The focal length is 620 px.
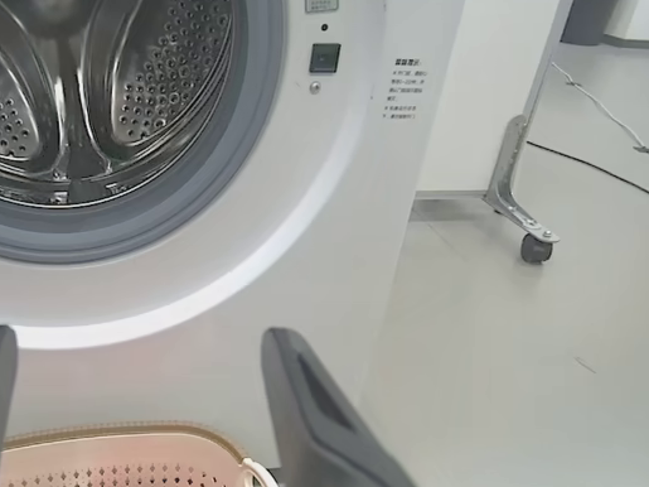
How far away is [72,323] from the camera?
0.51 metres

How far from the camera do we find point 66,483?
0.53 meters

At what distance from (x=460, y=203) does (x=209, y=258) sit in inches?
38.25

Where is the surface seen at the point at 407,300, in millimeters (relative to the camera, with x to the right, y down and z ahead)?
(155, 114, 1272)

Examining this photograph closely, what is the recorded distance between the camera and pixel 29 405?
0.52 metres

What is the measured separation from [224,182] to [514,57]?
0.91 meters

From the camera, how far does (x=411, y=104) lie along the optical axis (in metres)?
0.51

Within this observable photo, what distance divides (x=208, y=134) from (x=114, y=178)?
9.7 cm

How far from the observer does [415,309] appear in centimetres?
125.8

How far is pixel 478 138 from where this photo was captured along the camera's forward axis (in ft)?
4.33

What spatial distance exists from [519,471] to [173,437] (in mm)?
583

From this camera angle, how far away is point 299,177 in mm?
525

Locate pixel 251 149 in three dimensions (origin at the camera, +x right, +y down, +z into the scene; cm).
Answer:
(-5.7, -7.4, 49.9)

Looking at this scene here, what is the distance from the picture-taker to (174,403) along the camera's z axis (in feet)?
1.88

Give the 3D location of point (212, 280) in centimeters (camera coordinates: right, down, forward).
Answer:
(-9.7, 3.4, 54.6)

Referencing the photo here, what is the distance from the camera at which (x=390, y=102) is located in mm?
505

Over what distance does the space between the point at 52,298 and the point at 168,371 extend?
5.04 inches

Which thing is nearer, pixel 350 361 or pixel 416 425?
pixel 350 361

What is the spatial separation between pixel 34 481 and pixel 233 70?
0.41 metres
